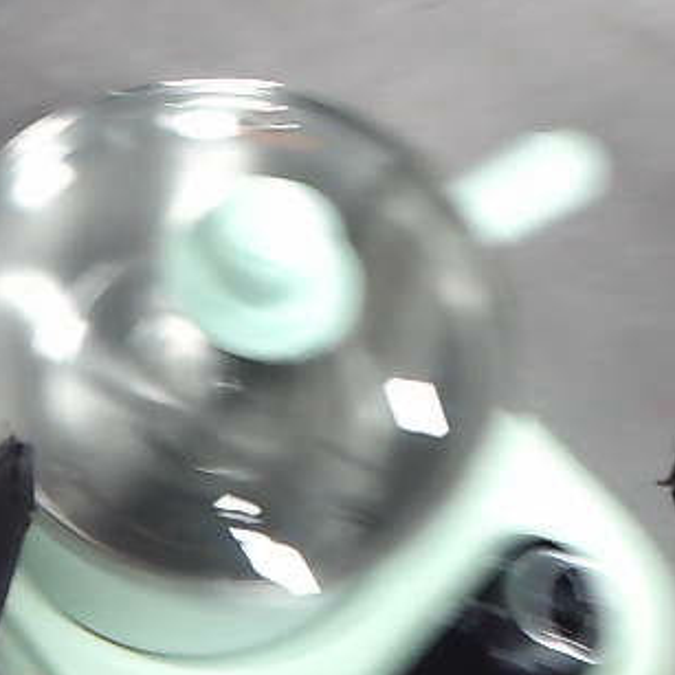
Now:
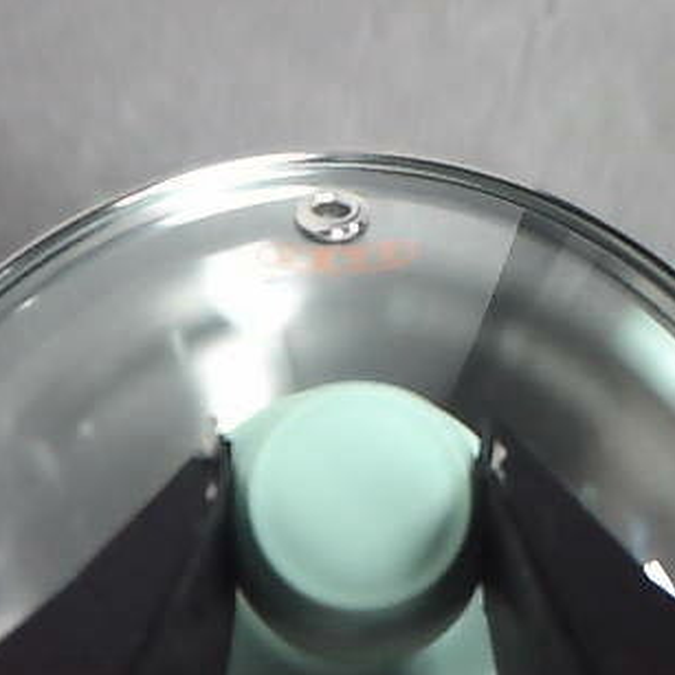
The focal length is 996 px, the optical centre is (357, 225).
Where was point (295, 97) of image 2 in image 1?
[228, 31]
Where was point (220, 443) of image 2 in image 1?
moved
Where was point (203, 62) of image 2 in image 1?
out of view
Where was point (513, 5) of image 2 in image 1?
[405, 0]
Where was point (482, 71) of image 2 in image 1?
[374, 43]
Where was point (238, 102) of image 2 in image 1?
[182, 25]
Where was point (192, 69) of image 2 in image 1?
out of view
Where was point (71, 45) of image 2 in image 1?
out of view
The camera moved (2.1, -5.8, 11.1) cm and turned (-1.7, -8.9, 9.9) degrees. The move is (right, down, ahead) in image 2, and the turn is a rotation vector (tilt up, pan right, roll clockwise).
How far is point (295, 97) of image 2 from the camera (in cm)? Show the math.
Match in image 1: (228, 31)
Lens distortion: small
Corrected for the turn = (228, 31) rotated by (1.7, 8.9, -9.9) degrees = (349, 14)
Disparity in y = 14 - 97 = -83 px
Pixels from centre = 14 - 225 = -211 px
Depth = (focal length * move down - pixels from centre * move ahead) / disparity = (996 * (-5.8) - (-211) * 11.1) / (-83) = (-5776.8 - (-2342.1)) / (-83) = -3434.7 / (-83) = 41.4 cm
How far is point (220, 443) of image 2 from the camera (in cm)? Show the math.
Match in image 1: it moved, so can't triangulate
Depth: about 11.6 cm
